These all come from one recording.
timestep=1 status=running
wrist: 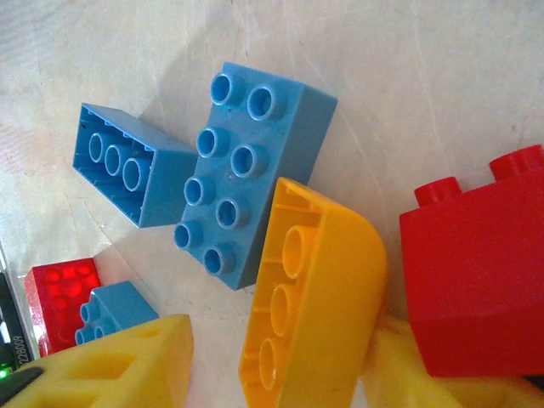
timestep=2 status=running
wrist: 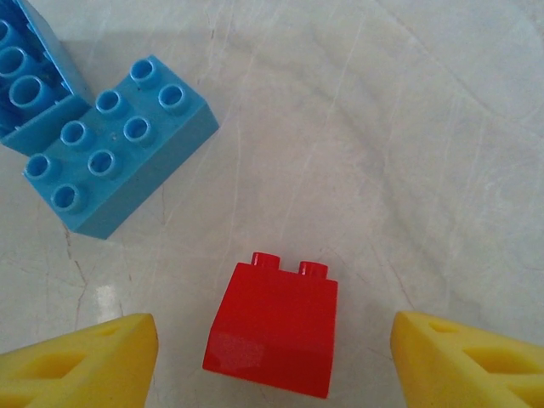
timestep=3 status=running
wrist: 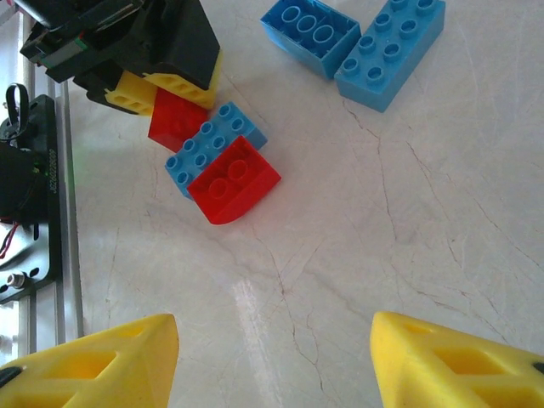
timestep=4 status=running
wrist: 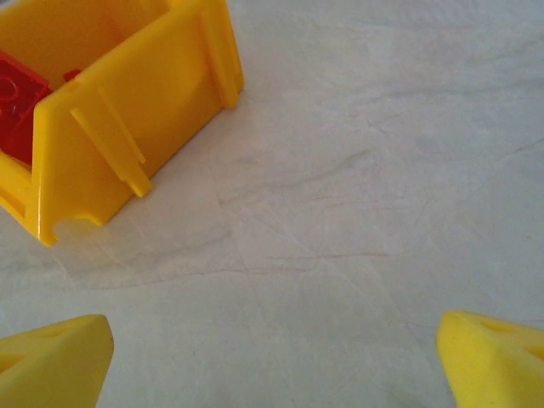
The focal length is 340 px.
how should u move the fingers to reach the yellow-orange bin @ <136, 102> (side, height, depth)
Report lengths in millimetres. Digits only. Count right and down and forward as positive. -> [-70, -44, 110]
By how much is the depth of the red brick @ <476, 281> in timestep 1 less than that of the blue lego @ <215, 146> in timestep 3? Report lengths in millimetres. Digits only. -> 153
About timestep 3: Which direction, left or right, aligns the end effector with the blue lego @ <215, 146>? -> left
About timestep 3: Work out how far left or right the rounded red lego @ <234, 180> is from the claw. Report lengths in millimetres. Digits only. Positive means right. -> -22
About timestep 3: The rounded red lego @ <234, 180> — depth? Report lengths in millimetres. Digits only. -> 197
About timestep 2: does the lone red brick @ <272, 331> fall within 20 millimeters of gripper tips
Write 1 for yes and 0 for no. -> 1
